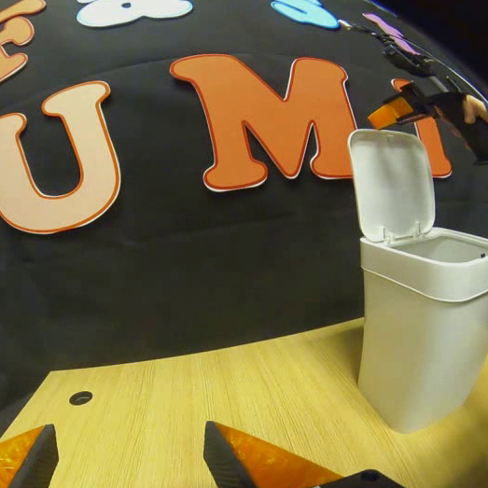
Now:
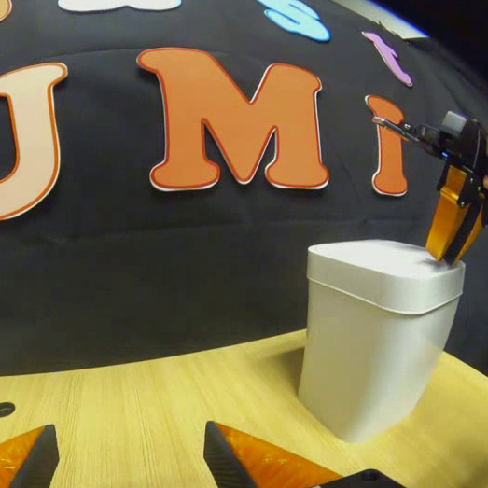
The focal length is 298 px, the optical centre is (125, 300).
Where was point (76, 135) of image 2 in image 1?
[130, 147]
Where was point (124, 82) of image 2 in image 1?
[163, 93]
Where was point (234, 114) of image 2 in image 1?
[271, 113]
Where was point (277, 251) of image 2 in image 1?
[333, 241]
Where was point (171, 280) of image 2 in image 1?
[234, 274]
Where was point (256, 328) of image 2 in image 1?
[321, 316]
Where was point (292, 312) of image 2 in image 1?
[355, 298]
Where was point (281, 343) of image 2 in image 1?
[344, 330]
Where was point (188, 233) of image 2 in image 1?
[246, 229]
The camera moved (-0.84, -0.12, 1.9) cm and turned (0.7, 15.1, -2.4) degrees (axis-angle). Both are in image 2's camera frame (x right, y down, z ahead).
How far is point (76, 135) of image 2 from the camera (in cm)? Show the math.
Same point in image 1: (130, 147)
Lens distortion: too large to triangulate
Estimated depth ≈ 15.9 cm
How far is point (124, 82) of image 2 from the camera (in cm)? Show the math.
Same point in image 1: (163, 93)
Lens distortion: too large to triangulate
Estimated depth ≈ 14.2 cm
